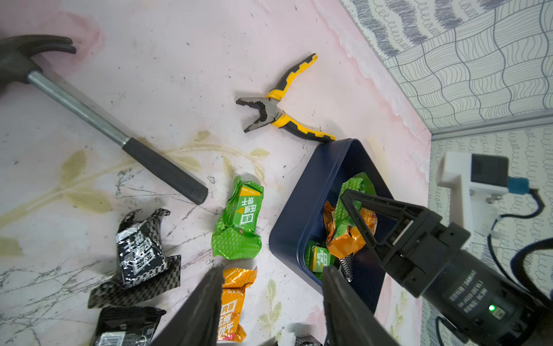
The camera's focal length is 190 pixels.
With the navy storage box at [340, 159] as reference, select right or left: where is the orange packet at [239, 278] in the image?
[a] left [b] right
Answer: a
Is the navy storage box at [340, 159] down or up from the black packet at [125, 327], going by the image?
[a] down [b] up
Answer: b
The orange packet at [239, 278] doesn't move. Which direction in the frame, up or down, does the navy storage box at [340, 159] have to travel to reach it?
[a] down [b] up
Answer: a
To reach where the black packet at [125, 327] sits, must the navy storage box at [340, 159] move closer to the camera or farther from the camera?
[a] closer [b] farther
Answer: a
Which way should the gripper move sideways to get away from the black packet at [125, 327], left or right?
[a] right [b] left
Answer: a
